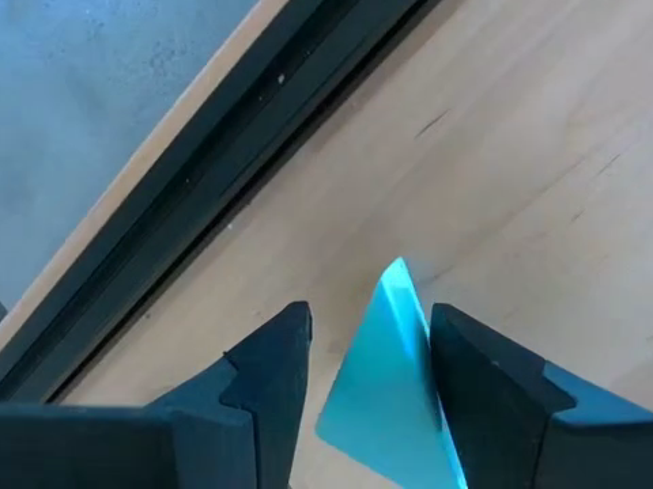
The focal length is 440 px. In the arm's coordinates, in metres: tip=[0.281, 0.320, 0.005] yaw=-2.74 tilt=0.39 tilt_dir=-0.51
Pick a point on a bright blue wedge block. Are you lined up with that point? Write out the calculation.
Bright blue wedge block: at (374, 367)
Spot straight below the gripper: (370, 325)
Gap right in the image ≈ 0.003 m
Gap up in the image ≈ -0.008 m
Image right, in the arm's axes = (cos(yaw), sin(yaw)) = (cos(-2.74), sin(-2.74)) = (-0.920, -0.391)
Image up, in the arm's axes = (-sin(yaw), cos(yaw)) = (0.391, -0.920)
Move = gap right * image right + gap up * image up = 0.003 * (-0.920, -0.391) + (-0.008) * (0.391, -0.920) = (-0.006, 0.006) m
Target = tip + move = (0.281, 0.320) + (-0.006, 0.006) = (0.275, 0.326) m
Distance to move = sqrt((-0.006)^2 + 0.006^2) = 0.008 m
Lined up (within 0.02 m)? 0.008 < 0.02, so yes
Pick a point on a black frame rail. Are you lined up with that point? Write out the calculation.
Black frame rail: at (230, 150)
Spot straight below the gripper: (370, 325)
Gap right in the image ≈ -0.033 m
Gap up in the image ≈ 0.043 m
Image right, in the arm's axes = (cos(yaw), sin(yaw)) = (cos(-2.74), sin(-2.74)) = (-0.920, -0.391)
Image up, in the arm's axes = (-sin(yaw), cos(yaw)) = (0.391, -0.920)
Move = gap right * image right + gap up * image up = -0.033 * (-0.920, -0.391) + 0.043 * (0.391, -0.920) = (0.047, -0.027) m
Target = tip + move = (0.281, 0.320) + (0.047, -0.027) = (0.328, 0.293) m
Distance to move = sqrt(0.047^2 + (-0.027)^2) = 0.054 m
Lined up (within 0.02 m)? 0.054 >= 0.02, so no
